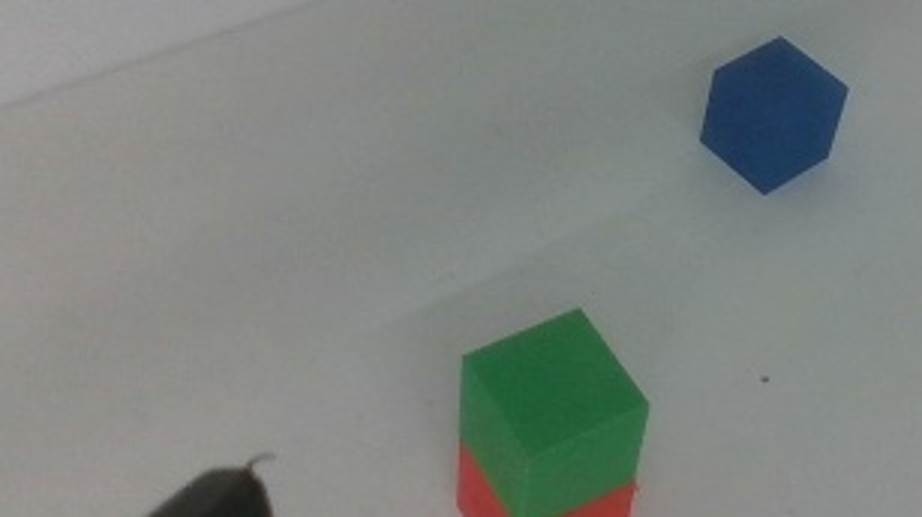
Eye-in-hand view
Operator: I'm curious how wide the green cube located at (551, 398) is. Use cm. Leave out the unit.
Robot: 6.6
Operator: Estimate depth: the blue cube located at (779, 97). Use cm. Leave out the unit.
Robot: 67.0
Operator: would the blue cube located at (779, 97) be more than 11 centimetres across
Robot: No.
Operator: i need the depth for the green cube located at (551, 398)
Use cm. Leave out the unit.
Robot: 47.3
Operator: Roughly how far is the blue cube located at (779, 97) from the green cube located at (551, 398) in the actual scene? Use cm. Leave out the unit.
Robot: 25.1
